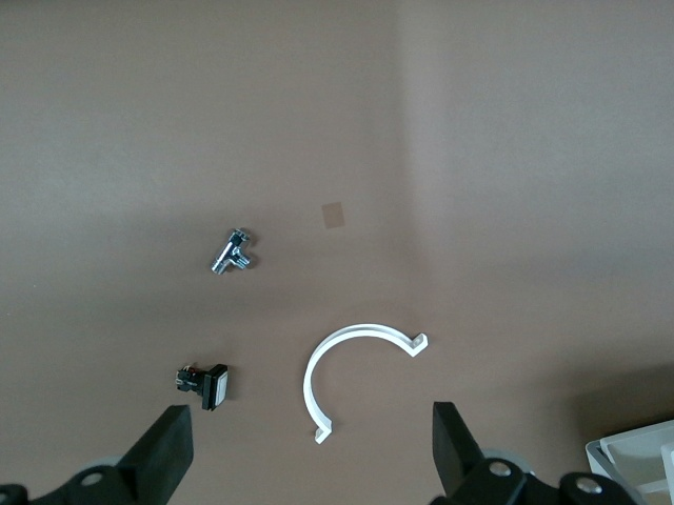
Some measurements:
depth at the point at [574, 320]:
0.517 meters
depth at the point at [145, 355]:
0.537 meters
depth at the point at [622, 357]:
0.525 meters
